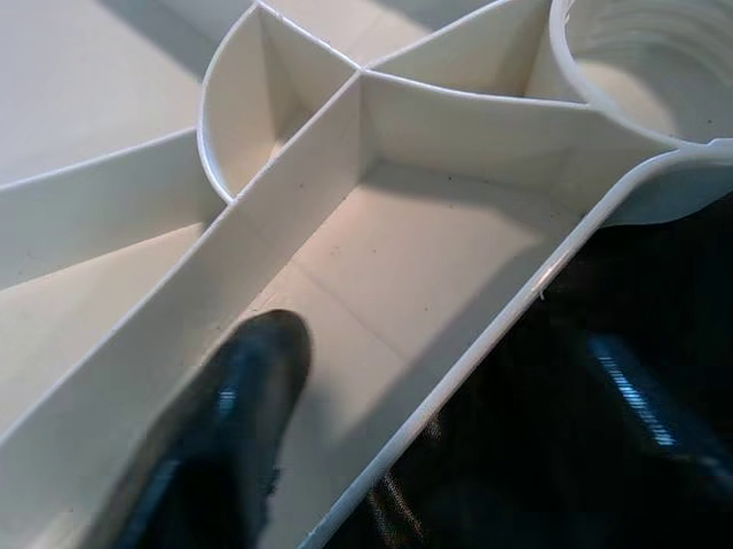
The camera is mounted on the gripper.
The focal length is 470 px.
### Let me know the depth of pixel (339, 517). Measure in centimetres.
7.3

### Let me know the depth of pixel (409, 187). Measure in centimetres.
13.8

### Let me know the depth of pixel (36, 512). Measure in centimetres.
10.5

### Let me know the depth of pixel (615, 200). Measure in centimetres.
8.3

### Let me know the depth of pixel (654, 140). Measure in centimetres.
8.8

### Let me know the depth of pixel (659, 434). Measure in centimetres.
6.3

